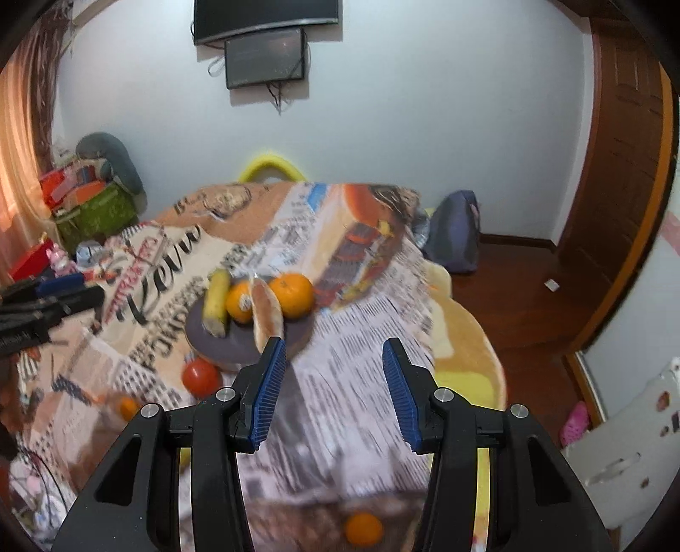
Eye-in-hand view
### Check which of the spot at (x=511, y=331) and the spot at (x=528, y=249) is farther from the camera.
[A] the spot at (x=528, y=249)
[B] the spot at (x=511, y=331)
A

### Check which of the spot at (x=376, y=258) and the spot at (x=230, y=361) is farther from the camera.
[A] the spot at (x=376, y=258)
[B] the spot at (x=230, y=361)
A

### Check which of the spot at (x=157, y=176) and the spot at (x=390, y=463) is farther from the camera.
[A] the spot at (x=157, y=176)
[B] the spot at (x=390, y=463)
A

### I'd like the distance from the camera to the spot at (x=118, y=361).
[A] 19.1 centimetres
[B] 29.3 centimetres
B

### What is the direct line distance between the spot at (x=528, y=249) and the spot at (x=511, y=331)?
[A] 95.5 centimetres
[B] 54.0 centimetres
[C] 168.9 centimetres
A

### I want to know how far the spot at (x=157, y=176) is from the spot at (x=230, y=361).
[A] 156.6 centimetres
[B] 88.4 centimetres
A

### If you measured straight from the spot at (x=118, y=361) to the spot at (x=390, y=463) with a ruler, what would you get?
[A] 40.5 centimetres
[B] 12.3 centimetres
[C] 6.8 centimetres
[D] 22.3 centimetres
A

